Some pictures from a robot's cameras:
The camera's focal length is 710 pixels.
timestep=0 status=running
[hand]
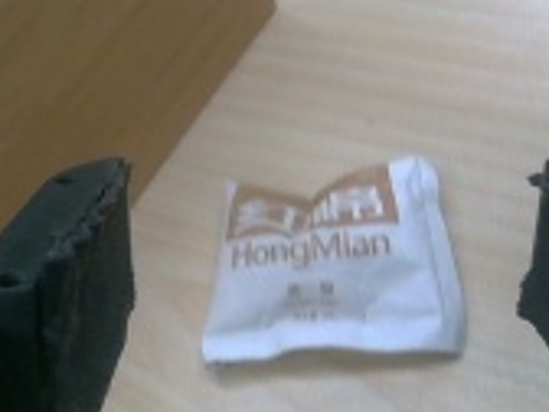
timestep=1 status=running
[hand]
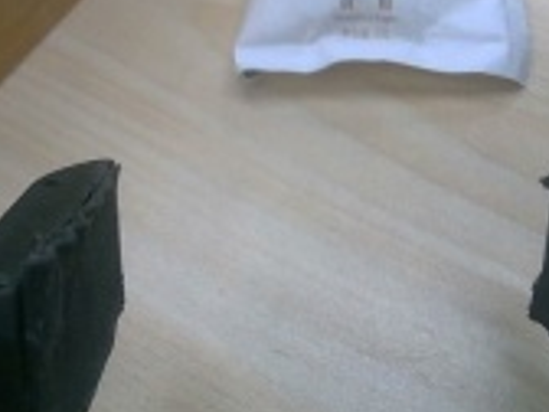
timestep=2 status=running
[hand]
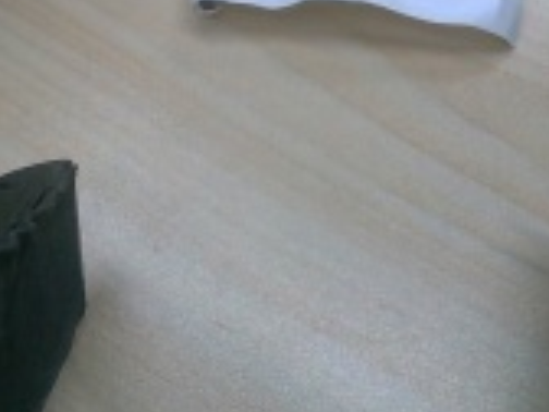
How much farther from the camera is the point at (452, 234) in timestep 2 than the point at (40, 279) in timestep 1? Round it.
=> 4cm.
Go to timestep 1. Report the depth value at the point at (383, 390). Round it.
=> 12cm.
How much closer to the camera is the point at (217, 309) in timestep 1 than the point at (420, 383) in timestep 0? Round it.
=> 3cm.
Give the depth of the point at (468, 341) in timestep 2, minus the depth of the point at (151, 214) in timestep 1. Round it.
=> -3cm.
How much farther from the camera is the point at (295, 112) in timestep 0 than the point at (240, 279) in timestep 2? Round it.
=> 10cm.
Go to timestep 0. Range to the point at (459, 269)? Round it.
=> 17cm.
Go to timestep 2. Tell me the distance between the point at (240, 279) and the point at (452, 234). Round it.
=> 3cm.
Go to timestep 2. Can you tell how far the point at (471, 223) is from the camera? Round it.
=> 11cm.
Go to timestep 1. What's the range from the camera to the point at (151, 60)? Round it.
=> 15cm.
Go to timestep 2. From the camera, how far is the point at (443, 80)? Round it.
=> 12cm.
